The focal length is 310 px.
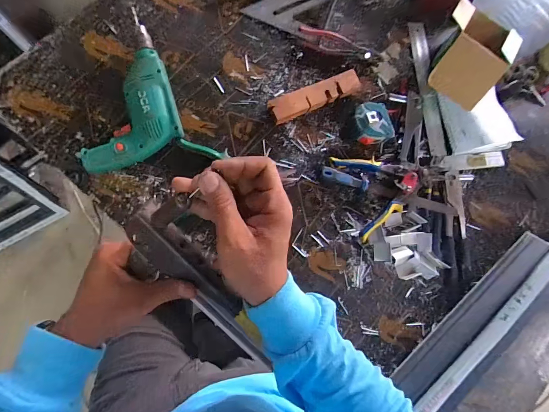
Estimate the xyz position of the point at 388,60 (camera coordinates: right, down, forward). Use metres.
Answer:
(0.255, -0.327, 0.705)

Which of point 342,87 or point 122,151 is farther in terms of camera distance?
point 342,87

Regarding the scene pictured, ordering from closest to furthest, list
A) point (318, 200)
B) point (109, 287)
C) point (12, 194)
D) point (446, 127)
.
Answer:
point (109, 287), point (318, 200), point (446, 127), point (12, 194)

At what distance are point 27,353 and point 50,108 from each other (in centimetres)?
44.5

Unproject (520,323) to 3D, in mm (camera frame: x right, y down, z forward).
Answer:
(525, 251, 675)

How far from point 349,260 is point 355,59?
435mm

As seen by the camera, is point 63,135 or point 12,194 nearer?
point 63,135

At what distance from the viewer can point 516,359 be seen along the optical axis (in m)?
0.67

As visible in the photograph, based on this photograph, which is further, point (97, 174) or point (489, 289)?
point (489, 289)

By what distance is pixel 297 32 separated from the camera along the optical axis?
2.176 feet

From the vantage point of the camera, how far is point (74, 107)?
568 millimetres

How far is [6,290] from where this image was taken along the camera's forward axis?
3.916 feet

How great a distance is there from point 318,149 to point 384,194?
166 millimetres

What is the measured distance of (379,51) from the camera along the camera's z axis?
0.71 m

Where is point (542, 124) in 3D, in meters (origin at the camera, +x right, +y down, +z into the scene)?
(0.690, -0.211, 0.816)

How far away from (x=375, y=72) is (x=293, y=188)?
13.01 inches

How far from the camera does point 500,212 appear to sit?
0.70 metres

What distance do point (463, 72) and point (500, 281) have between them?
1.435 feet

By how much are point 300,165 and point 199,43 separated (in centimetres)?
32.1

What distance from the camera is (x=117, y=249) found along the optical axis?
0.32 metres

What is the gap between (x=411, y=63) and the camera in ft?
2.39

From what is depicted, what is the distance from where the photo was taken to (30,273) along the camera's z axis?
1213 mm

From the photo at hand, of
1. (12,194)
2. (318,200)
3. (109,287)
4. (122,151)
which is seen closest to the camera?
(109,287)
